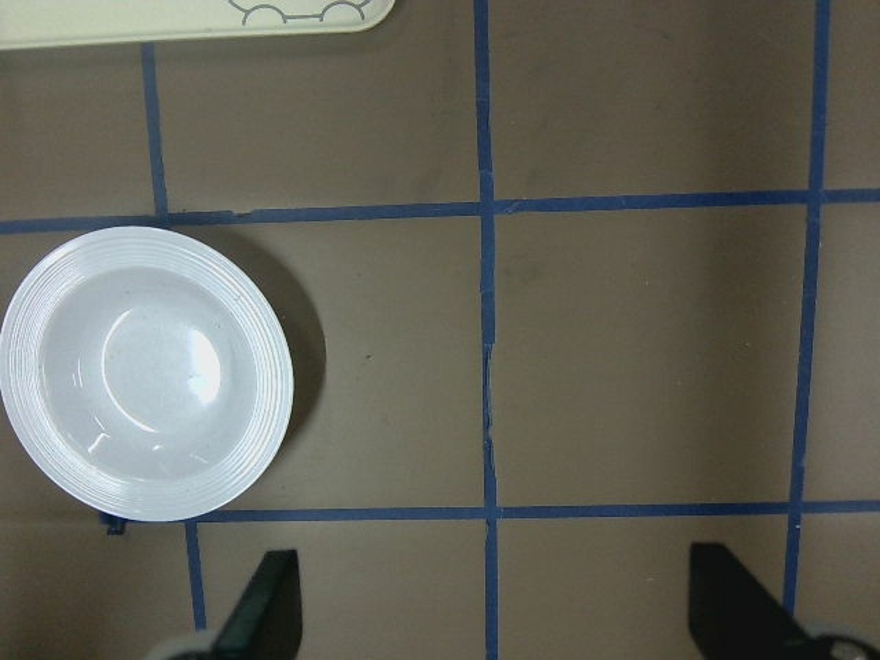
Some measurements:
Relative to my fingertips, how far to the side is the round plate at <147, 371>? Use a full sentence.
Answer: The horizontal offset in the image from the tool tip to the round plate at <147, 371> is 24.2cm to the left.
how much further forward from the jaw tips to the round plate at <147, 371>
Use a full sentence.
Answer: Looking down the gripper's axis, the fingertips are behind the round plate at <147, 371> by 33.5cm.
